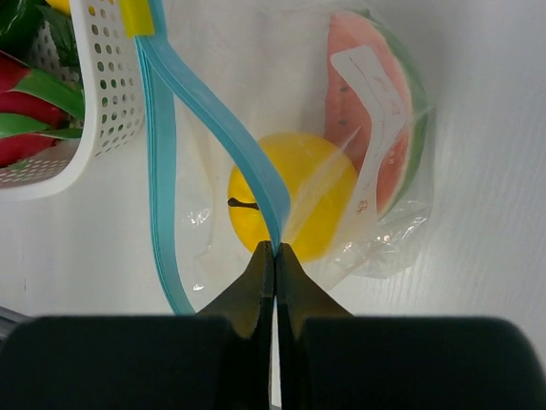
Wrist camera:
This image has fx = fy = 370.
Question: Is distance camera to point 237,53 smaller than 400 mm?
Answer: yep

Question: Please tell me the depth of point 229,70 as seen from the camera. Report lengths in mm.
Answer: 292 mm

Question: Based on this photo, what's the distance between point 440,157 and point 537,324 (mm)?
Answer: 140 mm

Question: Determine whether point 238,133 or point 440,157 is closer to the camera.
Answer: point 238,133

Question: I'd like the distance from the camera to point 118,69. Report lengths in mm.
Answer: 264 mm

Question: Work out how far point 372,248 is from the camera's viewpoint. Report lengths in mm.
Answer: 279 mm

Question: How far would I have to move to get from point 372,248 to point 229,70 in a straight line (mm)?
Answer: 176 mm

